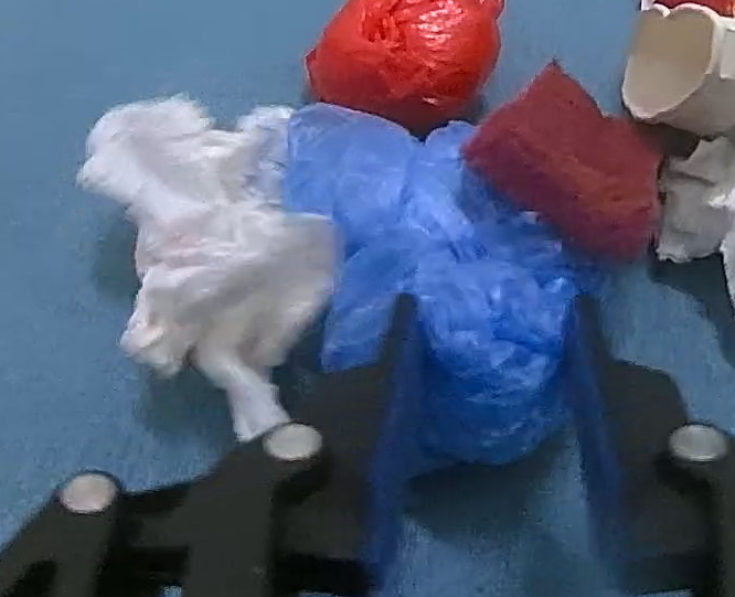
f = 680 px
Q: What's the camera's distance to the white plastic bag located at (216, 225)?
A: 0.153m
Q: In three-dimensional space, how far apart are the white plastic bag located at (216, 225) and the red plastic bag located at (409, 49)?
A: 0.081m
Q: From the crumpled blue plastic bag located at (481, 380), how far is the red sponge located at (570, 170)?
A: 0.045m
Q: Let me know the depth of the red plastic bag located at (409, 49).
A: 0.189m
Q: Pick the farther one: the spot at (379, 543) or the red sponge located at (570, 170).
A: the red sponge located at (570, 170)
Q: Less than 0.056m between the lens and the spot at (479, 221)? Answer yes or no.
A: no
